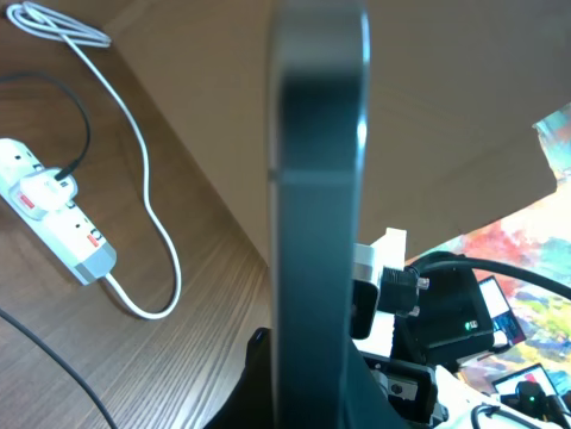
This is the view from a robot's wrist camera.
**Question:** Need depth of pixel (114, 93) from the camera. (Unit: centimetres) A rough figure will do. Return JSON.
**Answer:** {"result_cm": 75}

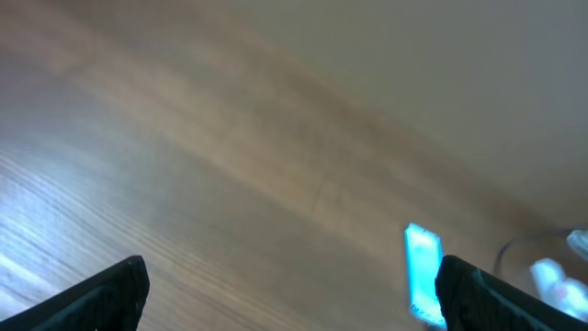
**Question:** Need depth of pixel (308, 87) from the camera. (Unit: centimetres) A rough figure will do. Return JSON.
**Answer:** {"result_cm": 63}

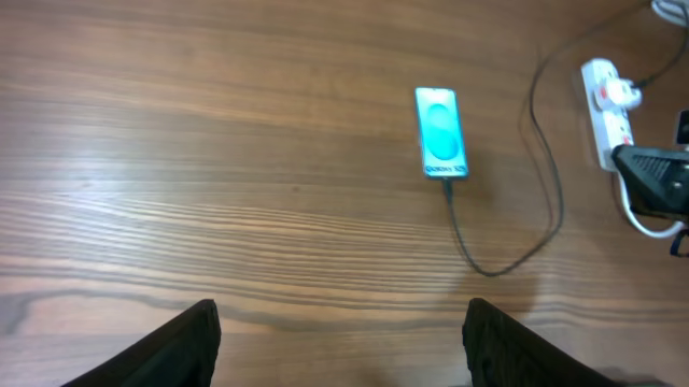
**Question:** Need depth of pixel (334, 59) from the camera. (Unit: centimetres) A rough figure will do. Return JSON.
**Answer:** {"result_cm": 53}

